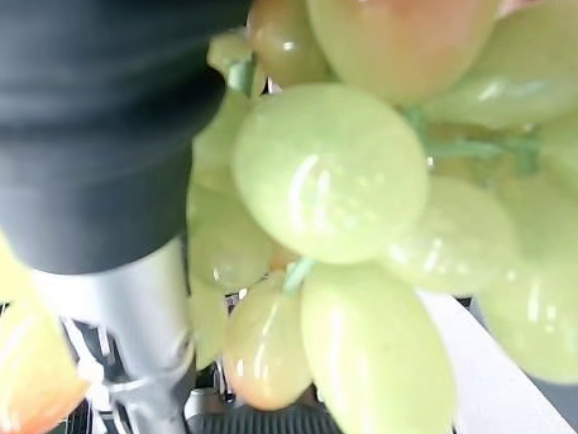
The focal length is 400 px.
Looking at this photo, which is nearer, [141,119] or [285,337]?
[141,119]

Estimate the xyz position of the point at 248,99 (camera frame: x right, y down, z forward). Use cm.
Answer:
(-1.0, -2.8, 9.3)

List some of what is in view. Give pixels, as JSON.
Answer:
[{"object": "grapes", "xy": [385, 184]}]

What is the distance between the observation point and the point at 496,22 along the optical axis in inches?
3.00

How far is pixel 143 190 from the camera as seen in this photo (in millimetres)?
60

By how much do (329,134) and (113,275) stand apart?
0.143 feet

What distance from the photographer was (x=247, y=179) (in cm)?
7.6

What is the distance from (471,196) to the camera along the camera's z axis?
3.05 inches

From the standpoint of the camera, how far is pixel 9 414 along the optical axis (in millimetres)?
100

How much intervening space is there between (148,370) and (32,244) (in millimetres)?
35

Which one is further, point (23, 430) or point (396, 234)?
point (23, 430)

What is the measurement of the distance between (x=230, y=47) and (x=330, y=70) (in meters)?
0.025

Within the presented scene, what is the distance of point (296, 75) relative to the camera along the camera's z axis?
0.083 metres

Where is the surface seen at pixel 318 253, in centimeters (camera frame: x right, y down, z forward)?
(0.5, 0.7, 7.4)

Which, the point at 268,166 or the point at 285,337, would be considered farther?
the point at 285,337

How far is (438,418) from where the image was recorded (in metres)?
0.085

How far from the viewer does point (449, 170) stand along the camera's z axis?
8.4cm

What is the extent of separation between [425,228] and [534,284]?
26 millimetres
